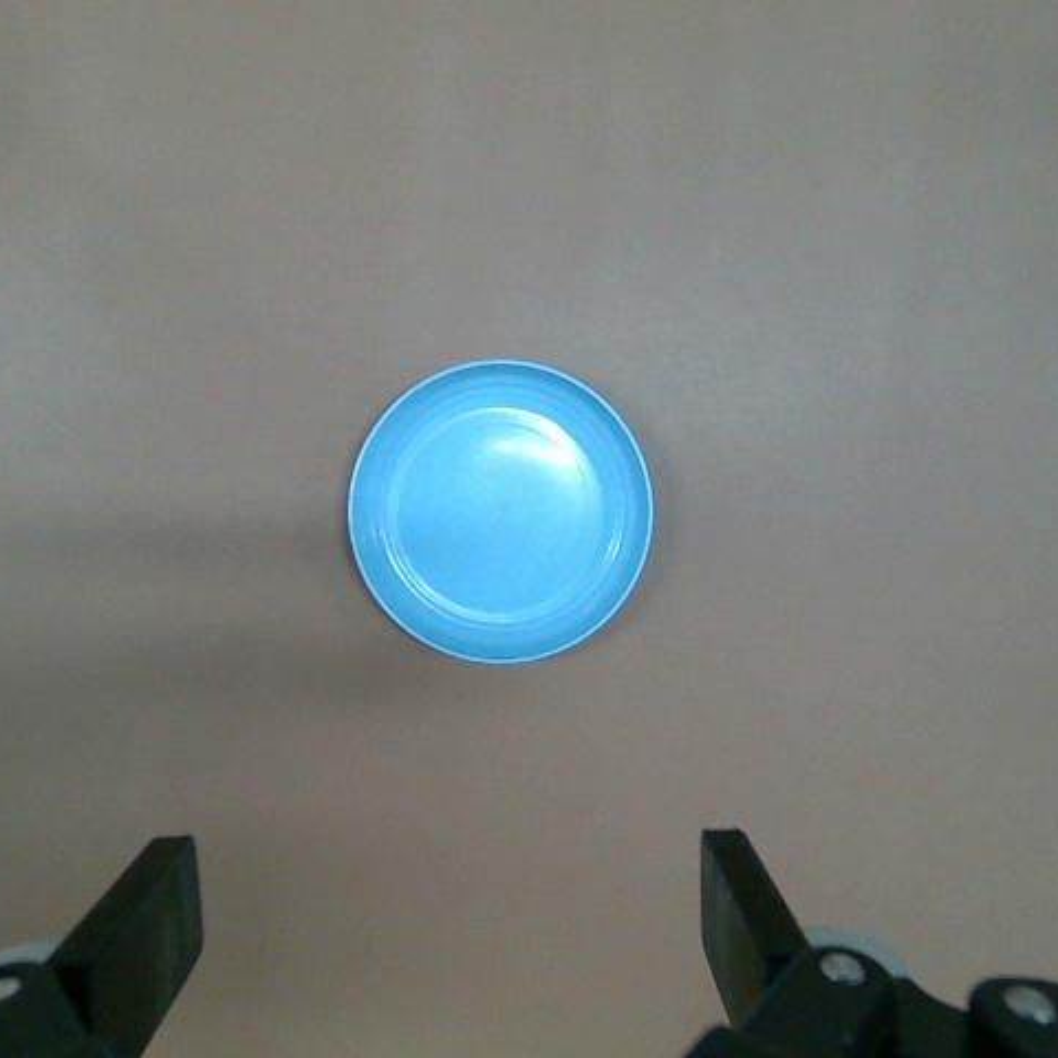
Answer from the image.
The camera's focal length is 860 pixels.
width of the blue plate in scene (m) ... 0.198
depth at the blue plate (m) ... 0.571
